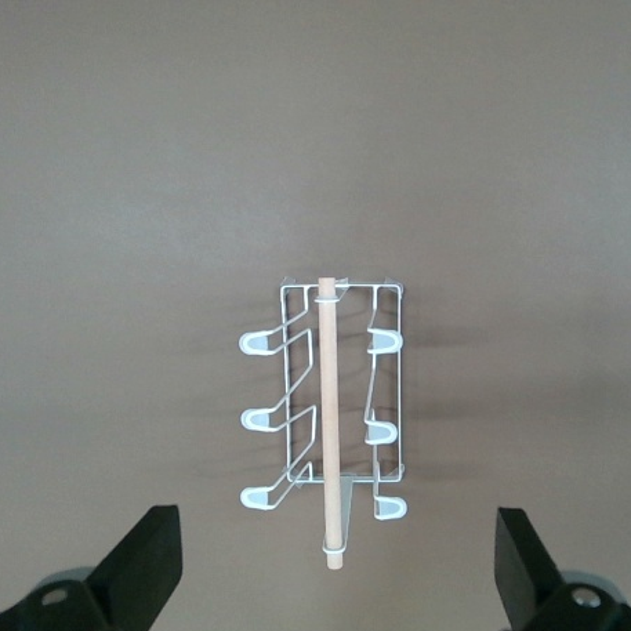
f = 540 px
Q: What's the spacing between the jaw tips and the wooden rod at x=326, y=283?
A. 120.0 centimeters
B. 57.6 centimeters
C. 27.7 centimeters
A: C. 27.7 centimeters
